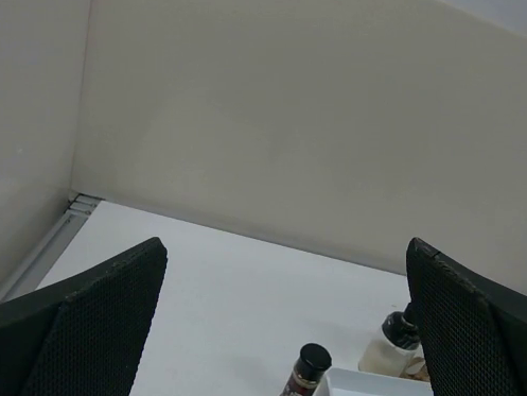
<question>how far away is the dark jars from the camera in this shot
A) 74.9 cm B) 110.4 cm C) 50.9 cm D) 34.5 cm</question>
<answer>C</answer>
<question>Determine the left-right offset of the dark jars from the fingertips.</question>
<answer>Right: 0.9 cm.</answer>
